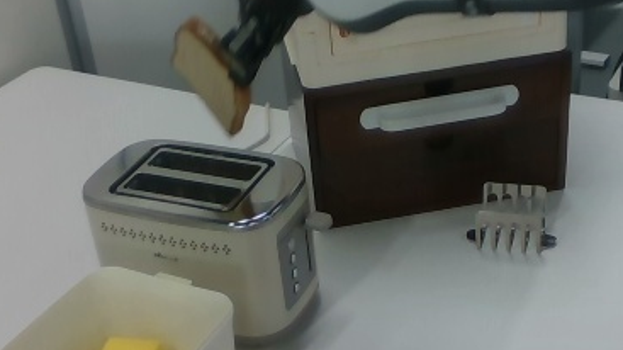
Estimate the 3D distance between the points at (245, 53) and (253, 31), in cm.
2.2
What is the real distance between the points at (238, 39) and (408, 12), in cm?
24.7
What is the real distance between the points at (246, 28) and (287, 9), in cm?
4.5
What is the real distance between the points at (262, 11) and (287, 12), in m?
0.024
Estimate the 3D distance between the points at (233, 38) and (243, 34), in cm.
1.0
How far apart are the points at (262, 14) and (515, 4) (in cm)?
30.6
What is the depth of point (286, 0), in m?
0.926
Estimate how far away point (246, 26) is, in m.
0.954
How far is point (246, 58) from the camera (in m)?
0.974
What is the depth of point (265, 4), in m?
0.934
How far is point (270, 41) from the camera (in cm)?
98.9
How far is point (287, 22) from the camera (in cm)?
99.4
